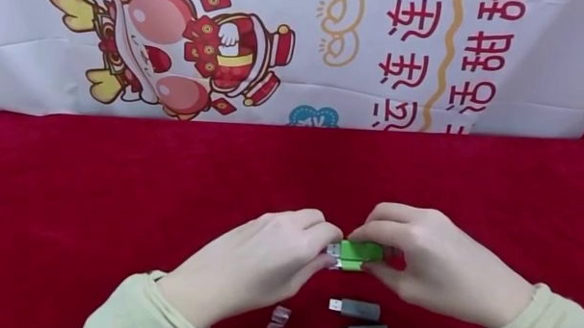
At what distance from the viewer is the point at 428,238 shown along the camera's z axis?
13.75 inches

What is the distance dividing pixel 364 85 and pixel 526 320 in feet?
1.44

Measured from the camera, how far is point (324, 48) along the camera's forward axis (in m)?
0.65

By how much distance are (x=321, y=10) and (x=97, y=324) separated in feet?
1.57

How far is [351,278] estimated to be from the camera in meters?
0.53

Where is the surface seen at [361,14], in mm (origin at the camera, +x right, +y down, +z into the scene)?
(95, -227, 611)

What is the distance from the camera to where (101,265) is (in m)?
0.52

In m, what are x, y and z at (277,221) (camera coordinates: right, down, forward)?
(-0.011, 0.048, 0.363)

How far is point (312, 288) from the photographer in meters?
0.52

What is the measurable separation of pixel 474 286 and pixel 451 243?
34 mm

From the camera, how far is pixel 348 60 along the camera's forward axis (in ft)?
2.18

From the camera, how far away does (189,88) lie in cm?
67.8

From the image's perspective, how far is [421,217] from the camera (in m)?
0.36

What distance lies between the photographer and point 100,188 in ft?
1.99

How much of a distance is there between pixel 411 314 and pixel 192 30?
46.1 cm

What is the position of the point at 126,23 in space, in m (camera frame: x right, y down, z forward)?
(-0.230, -0.217, 0.621)

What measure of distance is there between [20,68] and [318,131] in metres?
0.47
